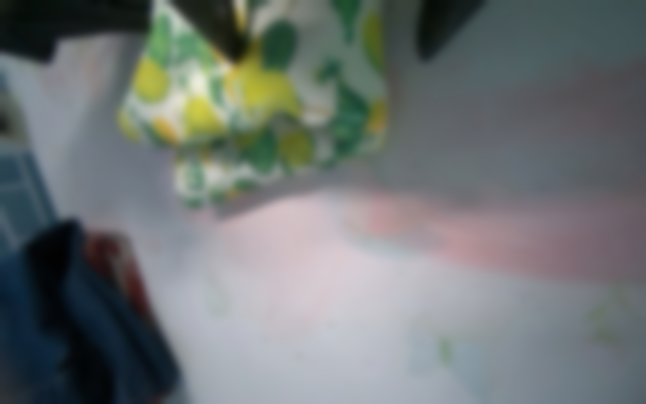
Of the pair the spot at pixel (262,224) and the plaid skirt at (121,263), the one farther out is the plaid skirt at (121,263).
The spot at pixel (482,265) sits 0.104 m from the camera.
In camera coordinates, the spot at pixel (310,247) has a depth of 0.149 m.
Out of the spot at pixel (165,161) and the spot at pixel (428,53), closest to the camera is the spot at pixel (428,53).
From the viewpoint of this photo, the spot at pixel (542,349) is 0.100 m away.
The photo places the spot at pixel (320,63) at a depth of 0.078 m.
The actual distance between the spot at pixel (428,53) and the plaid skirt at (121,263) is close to 0.372 m.
